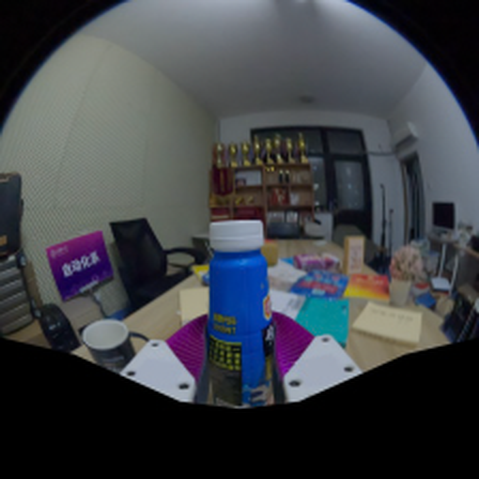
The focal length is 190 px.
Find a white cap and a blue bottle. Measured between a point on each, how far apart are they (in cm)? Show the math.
White cap: pixel (227, 236), depth ~ 10.0 cm
Blue bottle: pixel (240, 332), depth ~ 9.8 cm
Offset across the image ~ 5.5 cm
Depth offset = 10.0 - 9.8 = 0.2 cm
Distance = sqrt(offset across the image**2 + depth offset**2) = sqrt(5.5**2 + 0.2**2) = 5.5 cm
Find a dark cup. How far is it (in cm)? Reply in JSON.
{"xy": [107, 341], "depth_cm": 20.1}
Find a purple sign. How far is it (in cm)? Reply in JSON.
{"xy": [86, 270], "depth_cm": 107.0}
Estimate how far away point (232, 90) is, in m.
2.310
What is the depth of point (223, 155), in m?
3.357
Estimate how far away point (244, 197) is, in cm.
331.3
